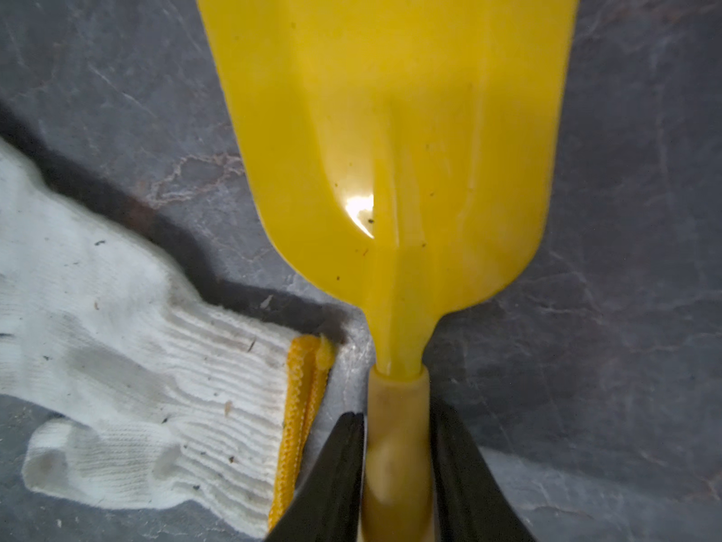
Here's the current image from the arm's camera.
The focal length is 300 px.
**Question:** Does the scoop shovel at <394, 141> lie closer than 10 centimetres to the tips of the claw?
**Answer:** Yes.

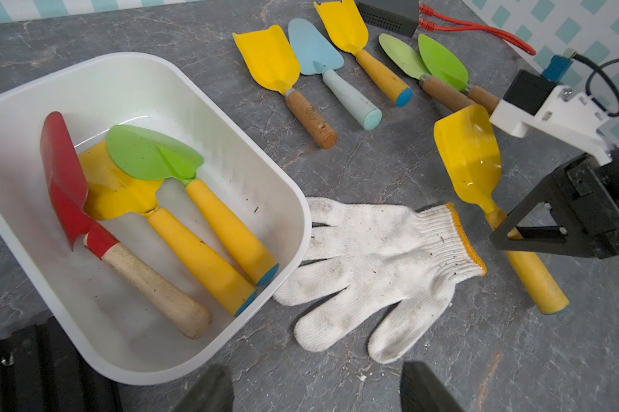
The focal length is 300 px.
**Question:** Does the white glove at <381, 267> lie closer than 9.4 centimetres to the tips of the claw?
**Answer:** No.

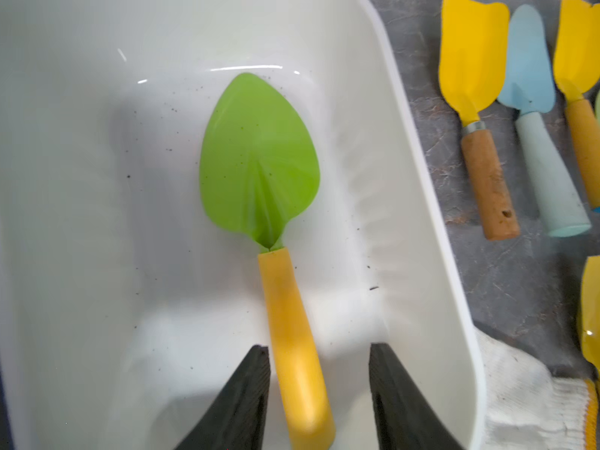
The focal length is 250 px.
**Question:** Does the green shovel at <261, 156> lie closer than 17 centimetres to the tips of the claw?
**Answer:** Yes.

